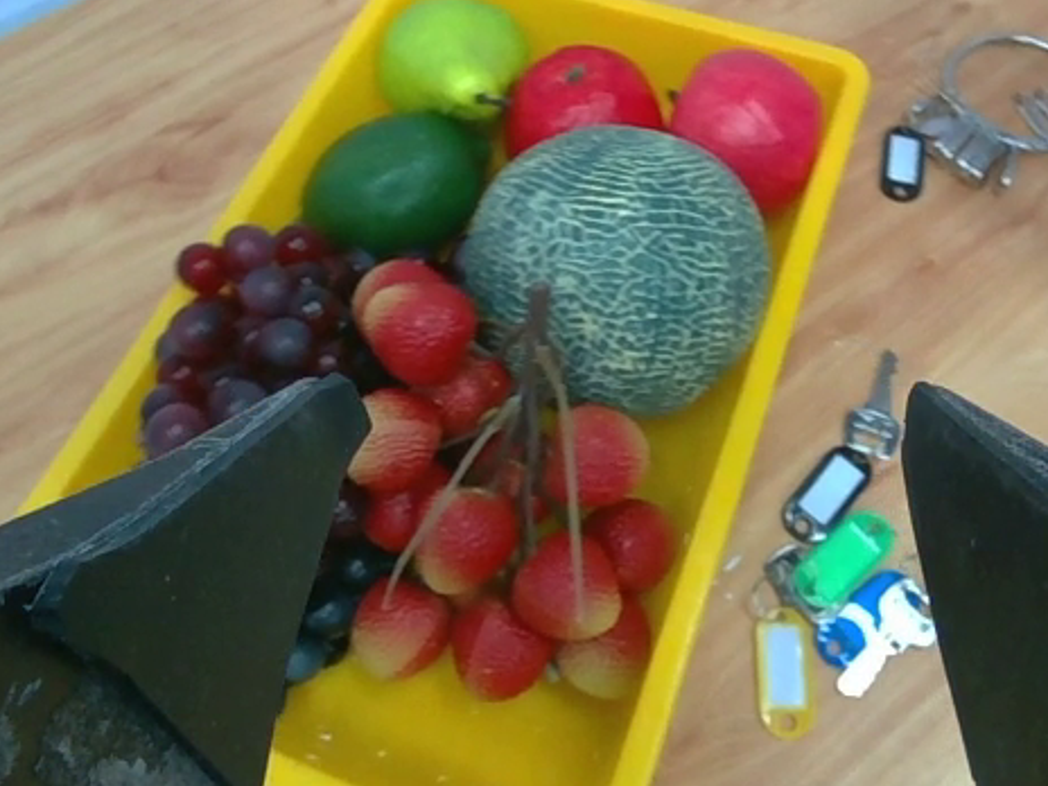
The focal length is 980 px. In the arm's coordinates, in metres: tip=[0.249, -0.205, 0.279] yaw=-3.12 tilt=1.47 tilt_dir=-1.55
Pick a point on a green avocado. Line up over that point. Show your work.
Green avocado: pixel (394, 188)
Where the gripper would land: (641, 681)
Gap right in the picture ≈ -0.108 m
Gap up in the picture ≈ 0.204 m
Picture right, in the arm's axes = (cos(yaw), sin(yaw)) = (cos(-3.12), sin(-3.12)) = (-1.000, -0.022)
Picture up, in the arm's axes = (-sin(yaw), cos(yaw)) = (0.022, -1.000)
Move = gap right × picture right + gap up × picture up = -0.108 × (-1.000, -0.022) + 0.204 × (0.022, -1.000) = (0.112, -0.202) m
Target = tip + move = (0.249, -0.205) + (0.112, -0.202) = (0.361, -0.407) m
Length of the move = √(0.112² + (-0.202)²) = 0.231 m
Lined up before moving (within 0.02 m)? 0.231 ≥ 0.02, so no
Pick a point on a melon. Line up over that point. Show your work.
Melon: pixel (619, 217)
Where the gripper would land: (641, 681)
Gap right in the picture ≈ -0.005 m
Gap up in the picture ≈ 0.141 m
Picture right, in the arm's axes = (cos(yaw), sin(yaw)) = (cos(-3.12), sin(-3.12)) = (-1.000, -0.022)
Picture up, in the arm's axes = (-sin(yaw), cos(yaw)) = (0.022, -1.000)
Move = gap right × picture right + gap up × picture up = -0.005 × (-1.000, -0.022) + 0.141 × (0.022, -1.000) = (0.008, -0.141) m
Target = tip + move = (0.249, -0.205) + (0.008, -0.141) = (0.257, -0.346) m
Length of the move = √(0.008² + (-0.141)²) = 0.141 m
Lined up before moving (within 0.02 m)? 0.141 ≥ 0.02, so no
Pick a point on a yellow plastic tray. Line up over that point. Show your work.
Yellow plastic tray: pixel (394, 753)
Where the gripper would land: (641, 681)
Gap right in the picture ≈ -0.093 m
Gap up in the picture ≈ -0.015 m
Picture right, in the arm's axes = (cos(yaw), sin(yaw)) = (cos(-3.12), sin(-3.12)) = (-1.000, -0.022)
Picture up, in the arm's axes = (-sin(yaw), cos(yaw)) = (0.022, -1.000)
Move = gap right × picture right + gap up × picture up = -0.093 × (-1.000, -0.022) + (-0.015) × (0.022, -1.000) = (0.093, 0.017) m
Target = tip + move = (0.249, -0.205) + (0.093, 0.017) = (0.342, -0.188) m
Length of the move = √(0.093² + 0.017²) = 0.095 m
Lined up before moving (within 0.02 m)? 0.095 ≥ 0.02, so no
